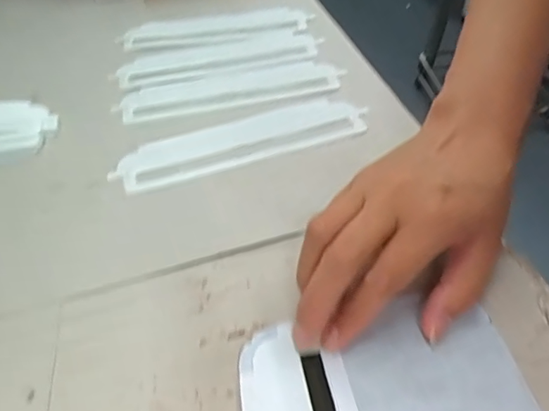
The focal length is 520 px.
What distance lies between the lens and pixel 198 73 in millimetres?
450

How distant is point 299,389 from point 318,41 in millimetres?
326

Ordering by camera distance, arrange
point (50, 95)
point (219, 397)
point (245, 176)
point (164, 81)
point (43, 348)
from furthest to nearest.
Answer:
point (50, 95) > point (164, 81) > point (245, 176) > point (43, 348) > point (219, 397)

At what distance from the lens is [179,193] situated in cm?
35.4

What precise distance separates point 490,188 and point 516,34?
9.9 centimetres

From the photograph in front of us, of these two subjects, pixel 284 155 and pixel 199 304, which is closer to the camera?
pixel 199 304

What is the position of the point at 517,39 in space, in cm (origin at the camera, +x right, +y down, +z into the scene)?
(13.9, -9.5, 29.7)

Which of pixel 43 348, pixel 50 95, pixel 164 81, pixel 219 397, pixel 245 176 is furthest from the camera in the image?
pixel 50 95

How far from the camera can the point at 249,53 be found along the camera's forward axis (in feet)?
1.527

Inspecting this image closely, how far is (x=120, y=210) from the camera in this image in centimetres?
34.8

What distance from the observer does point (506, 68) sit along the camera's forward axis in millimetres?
291

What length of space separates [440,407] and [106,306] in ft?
0.601

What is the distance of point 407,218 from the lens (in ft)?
0.818

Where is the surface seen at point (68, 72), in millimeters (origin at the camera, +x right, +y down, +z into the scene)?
(-287, -186, 723)

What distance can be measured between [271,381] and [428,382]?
75 millimetres

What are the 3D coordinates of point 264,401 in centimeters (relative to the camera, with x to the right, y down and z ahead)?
(-0.4, 9.3, 24.6)

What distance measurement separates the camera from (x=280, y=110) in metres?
0.403

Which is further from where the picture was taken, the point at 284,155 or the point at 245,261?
the point at 284,155

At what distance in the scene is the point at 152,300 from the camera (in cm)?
29.4

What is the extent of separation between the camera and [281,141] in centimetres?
37.5

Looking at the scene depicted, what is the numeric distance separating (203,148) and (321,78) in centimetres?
12.3

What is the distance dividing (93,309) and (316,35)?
31.8cm

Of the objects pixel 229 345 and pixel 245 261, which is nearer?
pixel 229 345
